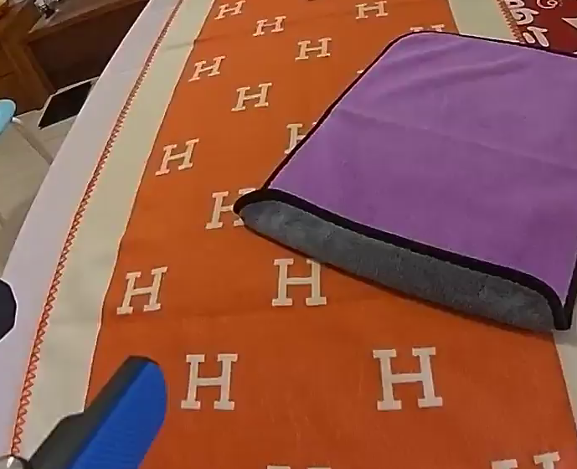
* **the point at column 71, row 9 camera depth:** 2244 millimeters
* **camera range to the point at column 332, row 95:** 556 millimeters
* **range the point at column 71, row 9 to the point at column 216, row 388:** 2472 millimeters
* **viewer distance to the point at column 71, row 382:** 415 millimeters
